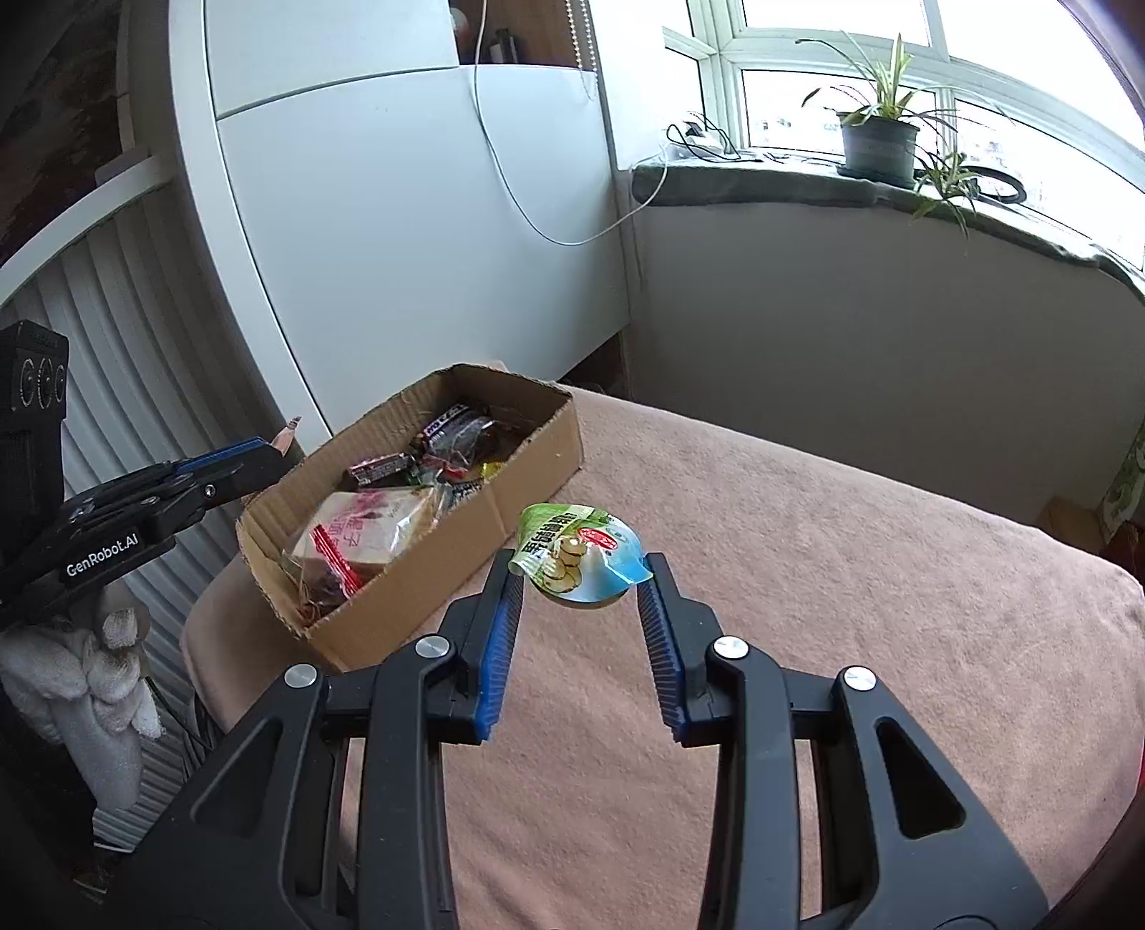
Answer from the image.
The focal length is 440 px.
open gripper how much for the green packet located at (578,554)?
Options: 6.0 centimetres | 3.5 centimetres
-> 3.5 centimetres
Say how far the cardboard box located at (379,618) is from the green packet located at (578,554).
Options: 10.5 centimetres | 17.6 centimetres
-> 17.6 centimetres
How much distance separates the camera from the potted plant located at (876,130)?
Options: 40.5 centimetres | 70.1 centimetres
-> 40.5 centimetres
